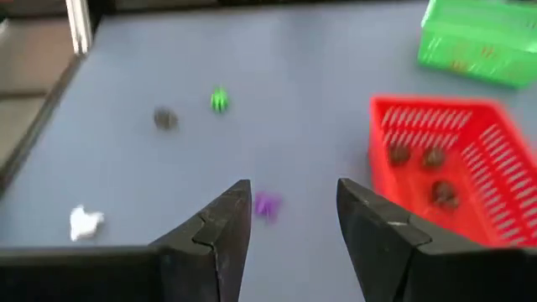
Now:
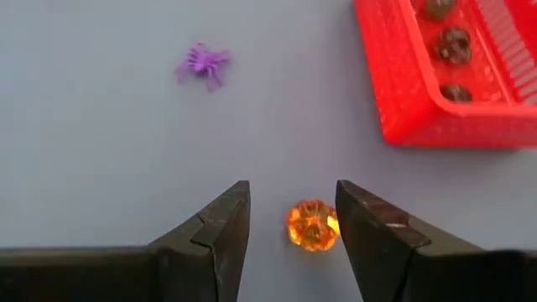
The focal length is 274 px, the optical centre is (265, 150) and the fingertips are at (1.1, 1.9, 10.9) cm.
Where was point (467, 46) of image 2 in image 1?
[453, 198]
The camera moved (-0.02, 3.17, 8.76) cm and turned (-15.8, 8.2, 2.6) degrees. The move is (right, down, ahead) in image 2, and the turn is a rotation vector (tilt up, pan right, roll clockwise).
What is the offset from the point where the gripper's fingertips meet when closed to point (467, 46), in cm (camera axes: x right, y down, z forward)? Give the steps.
In image 1: (453, 198)
Lens distortion: small
Without the rotation = (453, 198) rotated by (15.8, -8.2, -2.6) degrees = (399, 114)
Shift in x = 399 - 467 = -68 px
Pixels from centre = 399 - 265 = 134 px
Depth = (focal length * move right - pixels from centre * move ahead) / shift = (274 * (-0.02) - 134 * 8.76) / (-68) = (-5.48 - 1173.84) / (-68) = -1179.32 / (-68) = 17.3 cm
Right of the camera ~ 12.9 cm
Down from the camera ~ -6.7 cm
From the fingertips = (right, down, depth) - fingertips = (12.9, -6.7, 17.3) - (1.1, 1.9, 10.9) = (11.8, -8.6, 6.4) cm
Between the fingers? no
